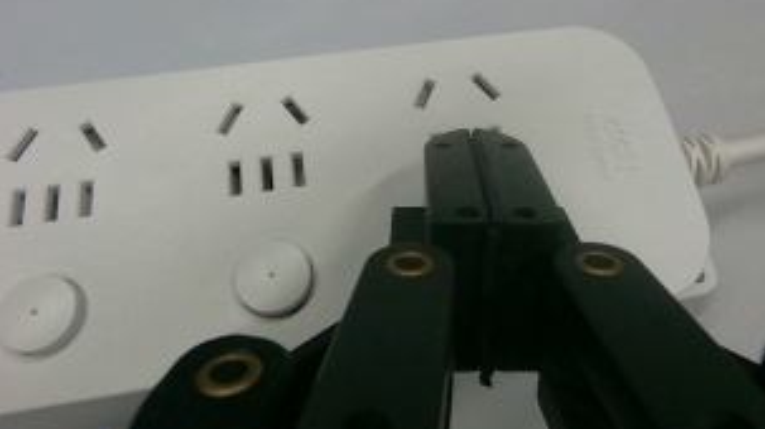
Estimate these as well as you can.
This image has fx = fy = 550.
Question: Please report the distance between the lens and the round white button. In mm, please. Tell me briefly.
Answer: I'd say 102 mm.

Question: Determine the physical width of the round white button. In mm, please. Tell me briefly.
Answer: Approximately 14 mm.

Question: Please report the distance between the lens and the white power strip. In mm, please. Tell me briefly.
Answer: About 108 mm from the camera.

